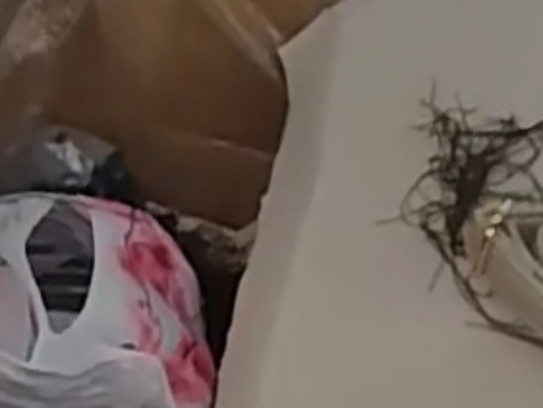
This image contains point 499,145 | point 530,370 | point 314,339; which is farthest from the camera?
point 499,145

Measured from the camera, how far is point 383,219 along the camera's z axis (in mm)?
458

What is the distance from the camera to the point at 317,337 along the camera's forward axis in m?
0.42

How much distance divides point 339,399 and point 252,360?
62mm

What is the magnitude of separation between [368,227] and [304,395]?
0.292 feet

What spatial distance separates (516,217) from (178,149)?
14.12 inches

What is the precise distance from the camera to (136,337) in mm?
464

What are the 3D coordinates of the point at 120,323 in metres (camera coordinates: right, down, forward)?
(-0.059, 0.047, 0.457)

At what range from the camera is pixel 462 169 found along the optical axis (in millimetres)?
455

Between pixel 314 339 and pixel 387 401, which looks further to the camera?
pixel 314 339

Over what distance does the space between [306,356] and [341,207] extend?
83mm

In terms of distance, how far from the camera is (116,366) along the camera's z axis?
1.469ft

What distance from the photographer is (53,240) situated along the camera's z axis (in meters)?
0.57

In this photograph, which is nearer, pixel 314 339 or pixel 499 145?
pixel 314 339

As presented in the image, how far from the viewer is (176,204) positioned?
0.74 m

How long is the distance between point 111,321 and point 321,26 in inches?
9.20

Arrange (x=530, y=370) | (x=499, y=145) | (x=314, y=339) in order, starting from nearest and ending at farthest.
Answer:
(x=530, y=370) < (x=314, y=339) < (x=499, y=145)

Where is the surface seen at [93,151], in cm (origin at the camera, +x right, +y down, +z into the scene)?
(-10.7, -3.1, 70.3)

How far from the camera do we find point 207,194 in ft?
2.42

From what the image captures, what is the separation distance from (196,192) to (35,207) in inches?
8.84

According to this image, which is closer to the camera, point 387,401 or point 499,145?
point 387,401

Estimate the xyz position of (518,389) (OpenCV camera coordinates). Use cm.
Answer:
(7.5, 5.6, 36.7)

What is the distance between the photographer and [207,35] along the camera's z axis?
26.29 inches
